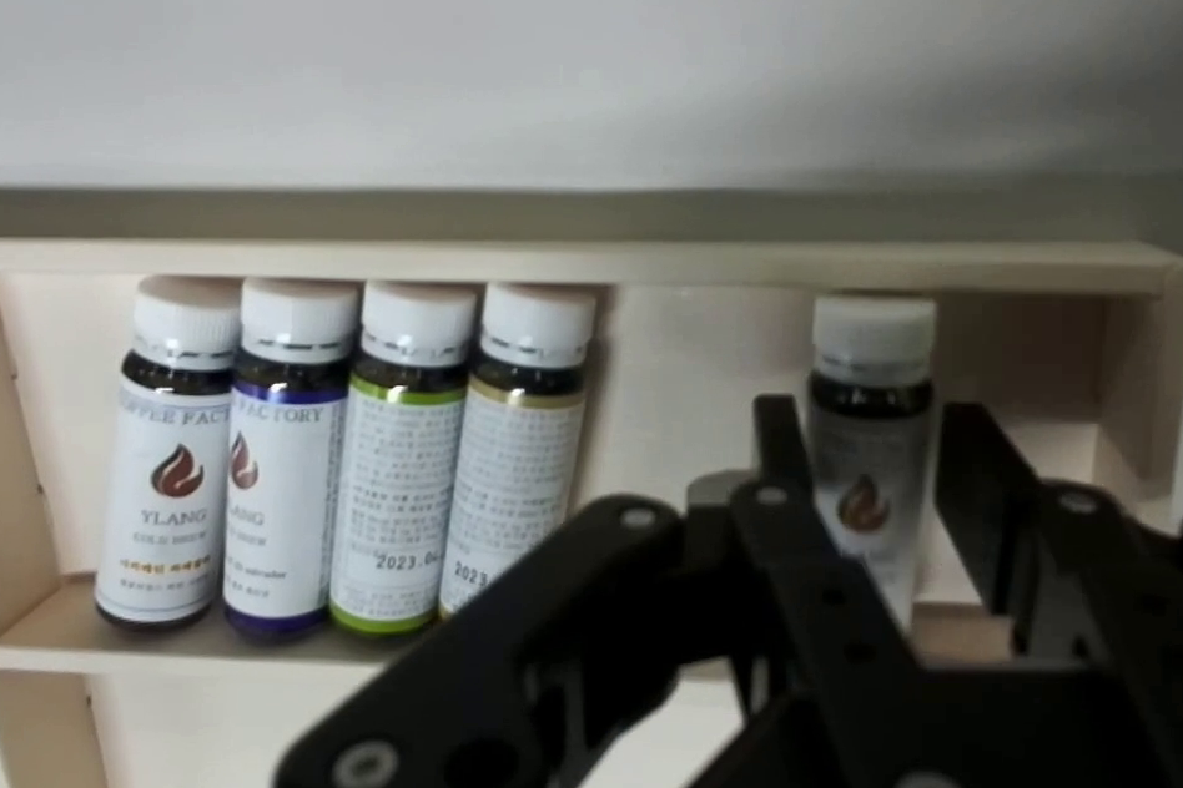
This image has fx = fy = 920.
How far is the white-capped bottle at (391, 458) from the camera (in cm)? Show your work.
Real size ~ 2.3 cm
Edge pixels: (344, 453), (453, 466)
Apparent size = sqrt((453 - 344)**2 + (466 - 453)**2) = 110 px
Distance from the camera = focal length * real size / apparent size = 920 * 2.3 / 110 = 19.2 cm
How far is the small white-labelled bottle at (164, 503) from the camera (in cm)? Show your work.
Real size ~ 7.8 cm
Edge pixels: (152, 629), (187, 278)
Apparent size = sqrt((187 - 152)**2 + (629 - 278)**2) = 353 px
Distance from the camera = focal length * real size / apparent size = 920 * 7.8 / 353 = 20.3 cm
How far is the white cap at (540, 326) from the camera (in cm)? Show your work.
Real size ~ 2.2 cm
Edge pixels: (482, 321), (592, 332)
Apparent size = sqrt((592 - 482)**2 + (332 - 321)**2) = 111 px
Distance from the camera = focal length * real size / apparent size = 920 * 2.2 / 111 = 18.2 cm
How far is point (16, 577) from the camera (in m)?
0.21
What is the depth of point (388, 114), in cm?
19.1
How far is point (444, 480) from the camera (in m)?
0.19
